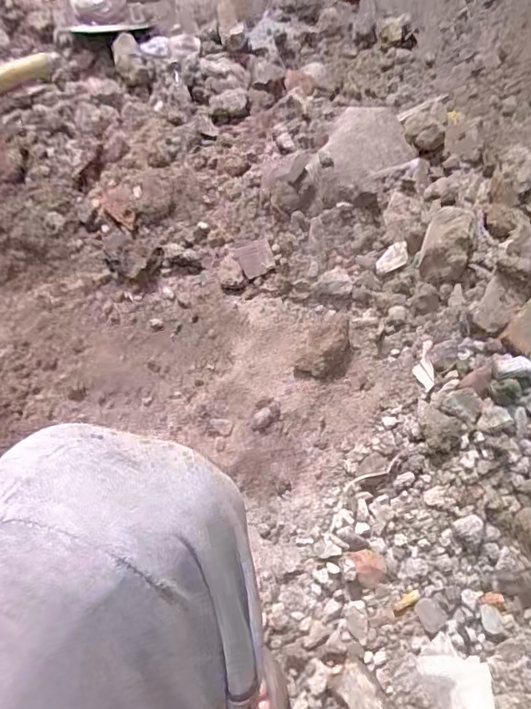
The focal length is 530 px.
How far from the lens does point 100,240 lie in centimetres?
70.6

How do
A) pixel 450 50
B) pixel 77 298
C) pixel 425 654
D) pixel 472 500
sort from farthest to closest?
pixel 450 50 → pixel 77 298 → pixel 472 500 → pixel 425 654

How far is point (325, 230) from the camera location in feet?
2.18

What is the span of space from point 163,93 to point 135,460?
731 mm

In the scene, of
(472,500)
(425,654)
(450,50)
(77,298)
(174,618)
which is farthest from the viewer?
(450,50)

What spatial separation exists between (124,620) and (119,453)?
0.207 feet

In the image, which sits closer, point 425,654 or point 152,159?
point 425,654

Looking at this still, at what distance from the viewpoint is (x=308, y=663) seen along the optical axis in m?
0.48

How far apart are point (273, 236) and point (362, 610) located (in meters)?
0.43

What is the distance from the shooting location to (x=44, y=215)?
71.8 centimetres

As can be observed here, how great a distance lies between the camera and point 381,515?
1.693 feet

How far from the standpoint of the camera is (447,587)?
0.49 metres

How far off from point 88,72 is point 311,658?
2.919 ft

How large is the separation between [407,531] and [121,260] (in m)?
0.47

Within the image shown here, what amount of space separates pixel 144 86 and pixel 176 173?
0.21 metres

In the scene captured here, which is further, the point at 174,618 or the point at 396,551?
the point at 396,551

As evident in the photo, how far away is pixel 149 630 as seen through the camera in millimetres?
183

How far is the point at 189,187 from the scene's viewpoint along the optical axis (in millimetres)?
706

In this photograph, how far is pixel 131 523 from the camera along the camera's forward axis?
18.6cm

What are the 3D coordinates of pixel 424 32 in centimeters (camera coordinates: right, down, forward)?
(25.1, -49.8, 84.5)

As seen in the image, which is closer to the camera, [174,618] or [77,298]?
[174,618]

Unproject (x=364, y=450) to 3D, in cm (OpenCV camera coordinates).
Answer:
(10.8, 10.5, 55.5)

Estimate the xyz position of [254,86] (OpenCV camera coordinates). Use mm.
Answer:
(-12, -384, 798)
